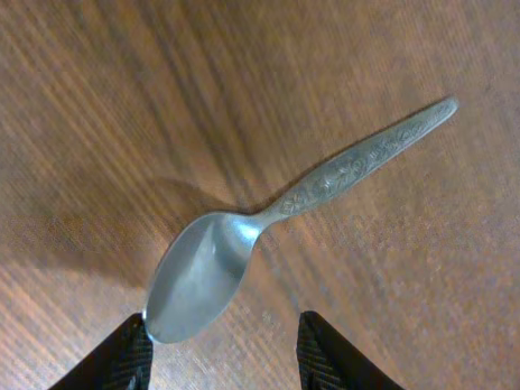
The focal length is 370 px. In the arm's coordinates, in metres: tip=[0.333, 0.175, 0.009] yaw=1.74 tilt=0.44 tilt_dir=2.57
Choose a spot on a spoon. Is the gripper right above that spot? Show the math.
Spoon: at (205, 261)
Going straight down, the gripper lands at: (206, 302)
Offset right in the image: about 0.000 m
Offset up in the image: about 0.013 m
Image right, in the arm's axes = (cos(yaw), sin(yaw)) = (cos(1.74), sin(1.74)) = (-0.168, 0.986)
Image up, in the arm's axes = (-sin(yaw), cos(yaw)) = (-0.986, -0.168)
Move = offset right * image right + offset up * image up = 0.000 * (-0.168, 0.986) + 0.013 * (-0.986, -0.168) = (-0.013, -0.002) m
Target = tip + move = (0.333, 0.175) + (-0.013, -0.002) = (0.320, 0.173) m
Length of the move = sqrt((-0.013)^2 + (-0.002)^2) = 0.013 m
Lined up (within 0.02 m)? 0.013 < 0.02, so yes
